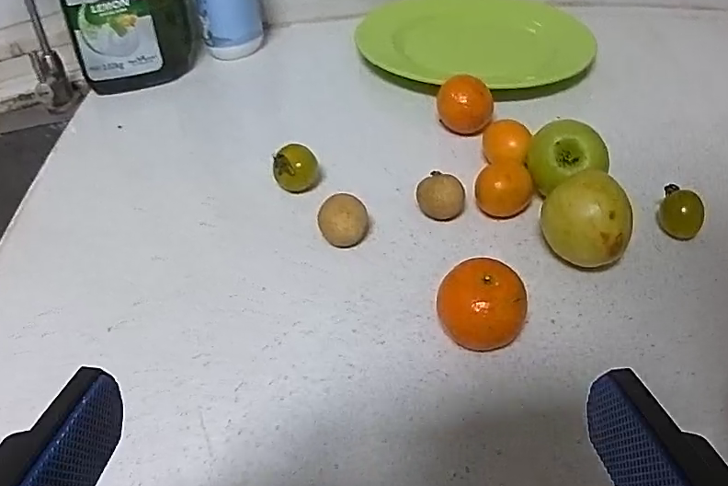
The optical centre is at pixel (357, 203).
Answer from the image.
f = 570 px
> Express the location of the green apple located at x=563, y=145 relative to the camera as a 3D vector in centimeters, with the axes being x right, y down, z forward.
(11.9, -3.7, 30.6)
